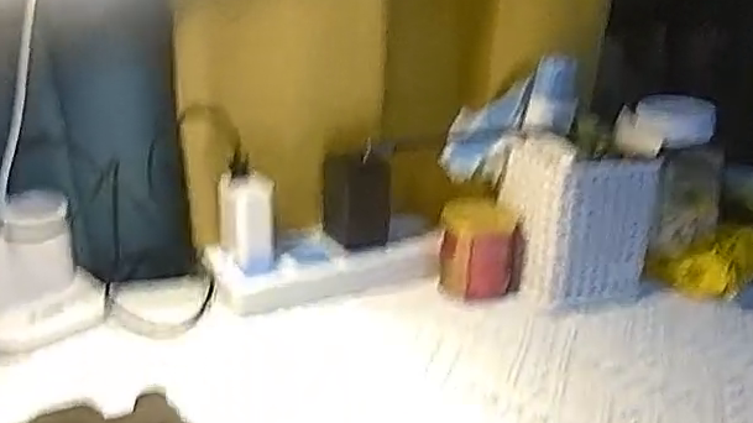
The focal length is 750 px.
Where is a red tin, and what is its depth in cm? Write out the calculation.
Pixel: (477, 250)
Endpoints: (476, 300), (481, 196)
Apparent size = sqrt((481 - 476)^2 + (300 - 196)^2) = 104 px
Physical size ≈ 8.1 cm
Distance = focal length * physical size / apparent size = 750 * 8.1 / 104 = 58.4 cm
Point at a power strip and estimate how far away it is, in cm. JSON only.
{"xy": [313, 262], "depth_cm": 55.7}
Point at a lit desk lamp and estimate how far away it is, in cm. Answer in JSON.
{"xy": [17, 266], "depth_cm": 49.0}
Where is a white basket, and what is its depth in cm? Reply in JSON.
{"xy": [580, 225], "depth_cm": 51.7}
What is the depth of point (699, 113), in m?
0.523
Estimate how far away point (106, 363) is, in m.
0.476
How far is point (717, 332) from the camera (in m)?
0.519
